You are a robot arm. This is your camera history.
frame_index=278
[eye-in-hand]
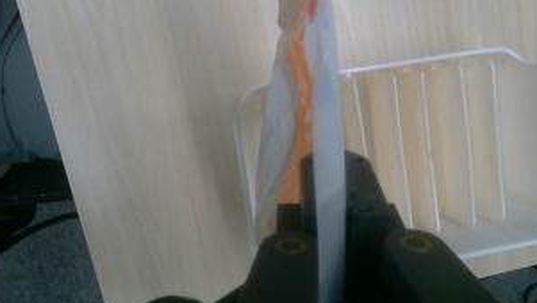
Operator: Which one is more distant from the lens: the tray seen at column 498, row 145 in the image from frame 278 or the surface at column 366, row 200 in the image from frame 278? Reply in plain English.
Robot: Measured from the camera, the farther of the tray seen at column 498, row 145 in the image from frame 278 and the surface at column 366, row 200 in the image from frame 278 is the tray seen at column 498, row 145 in the image from frame 278.
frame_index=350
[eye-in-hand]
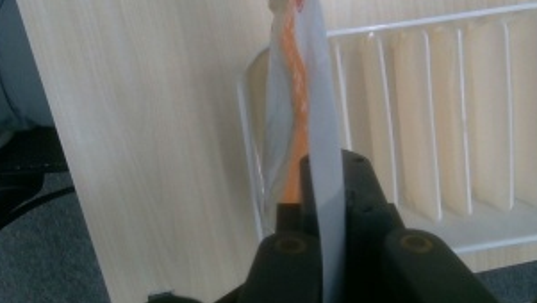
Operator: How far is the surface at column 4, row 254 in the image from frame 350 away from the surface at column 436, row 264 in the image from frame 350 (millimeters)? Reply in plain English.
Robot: The segment joining the surface at column 4, row 254 in the image from frame 350 and the surface at column 436, row 264 in the image from frame 350 has a length of 1157 mm.
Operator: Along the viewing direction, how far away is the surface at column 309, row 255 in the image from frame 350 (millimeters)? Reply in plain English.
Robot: The z-distance from the camera to the surface at column 309, row 255 in the image from frame 350 is 71 mm.
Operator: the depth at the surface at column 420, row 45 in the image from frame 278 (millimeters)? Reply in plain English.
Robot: The z-distance from the camera to the surface at column 420, row 45 in the image from frame 278 is 339 mm.
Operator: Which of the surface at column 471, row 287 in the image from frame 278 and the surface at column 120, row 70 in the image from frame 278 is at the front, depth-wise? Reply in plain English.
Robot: In the depth comparison of the surface at column 471, row 287 in the image from frame 278 and the surface at column 120, row 70 in the image from frame 278, the closer one is the surface at column 471, row 287 in the image from frame 278.
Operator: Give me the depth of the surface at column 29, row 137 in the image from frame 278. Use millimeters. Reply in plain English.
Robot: Along the camera's viewing axis, the surface at column 29, row 137 in the image from frame 278 is 413 mm out.
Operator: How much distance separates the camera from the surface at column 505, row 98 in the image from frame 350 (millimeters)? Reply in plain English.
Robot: The camera is separated from the surface at column 505, row 98 in the image from frame 350 by 243 mm.
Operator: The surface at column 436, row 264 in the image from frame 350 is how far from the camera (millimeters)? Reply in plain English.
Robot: The depth of the surface at column 436, row 264 in the image from frame 350 is 64 mm.
